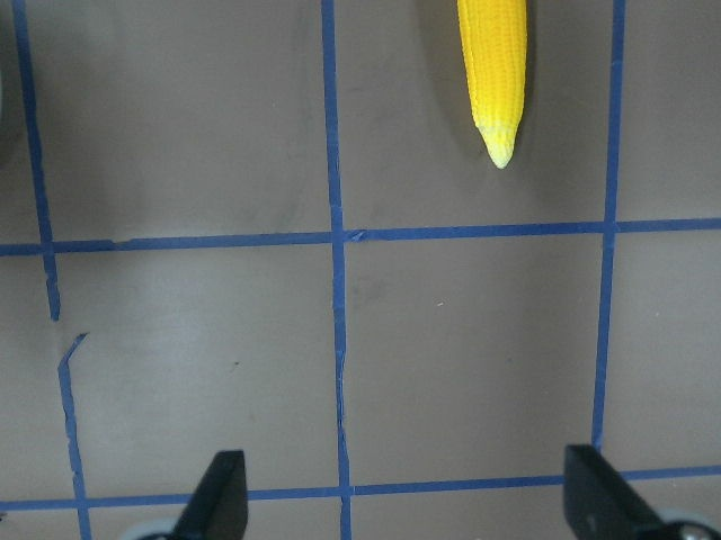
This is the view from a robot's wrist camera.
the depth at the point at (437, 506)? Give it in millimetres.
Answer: Estimated at 495 mm.
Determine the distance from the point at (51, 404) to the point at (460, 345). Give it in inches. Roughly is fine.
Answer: ~14 in
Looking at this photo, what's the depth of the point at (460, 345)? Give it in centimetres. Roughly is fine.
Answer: Depth: 47 cm.
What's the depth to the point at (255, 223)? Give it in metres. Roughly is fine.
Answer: The camera is 0.44 m from the point at (255, 223).
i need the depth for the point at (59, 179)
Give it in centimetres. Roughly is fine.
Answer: 43 cm or so.
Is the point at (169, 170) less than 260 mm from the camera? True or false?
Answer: False.
